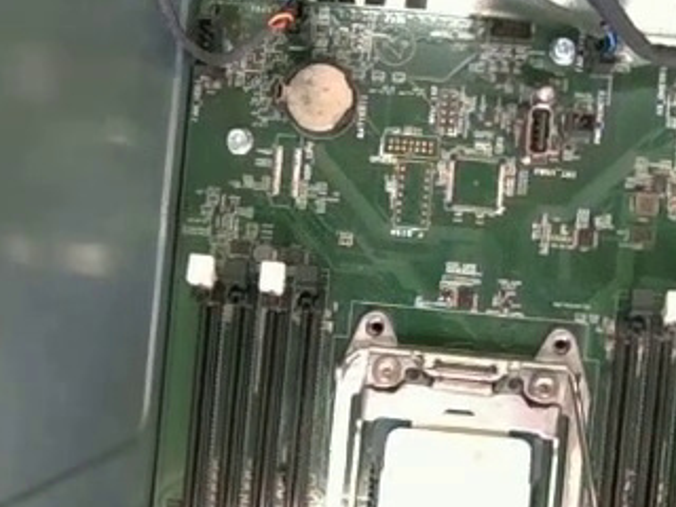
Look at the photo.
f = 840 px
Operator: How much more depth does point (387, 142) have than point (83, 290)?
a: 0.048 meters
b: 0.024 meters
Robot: a
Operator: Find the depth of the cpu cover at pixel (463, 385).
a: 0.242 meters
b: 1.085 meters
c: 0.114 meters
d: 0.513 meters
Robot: a
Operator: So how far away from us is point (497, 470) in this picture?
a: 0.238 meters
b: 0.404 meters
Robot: a
